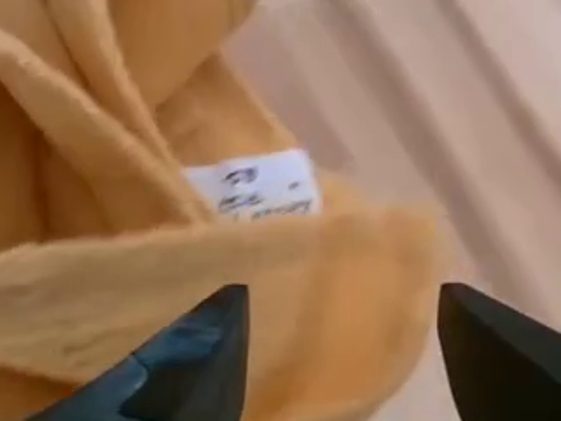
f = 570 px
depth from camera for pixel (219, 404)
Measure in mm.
Roughly 78 mm from the viewpoint.
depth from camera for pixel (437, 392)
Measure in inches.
The depth is 7.7 in.
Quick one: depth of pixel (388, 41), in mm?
Somewhere near 242 mm.
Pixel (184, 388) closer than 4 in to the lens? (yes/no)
yes
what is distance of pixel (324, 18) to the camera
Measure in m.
That's 0.242 m.
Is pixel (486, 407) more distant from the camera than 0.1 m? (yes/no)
no
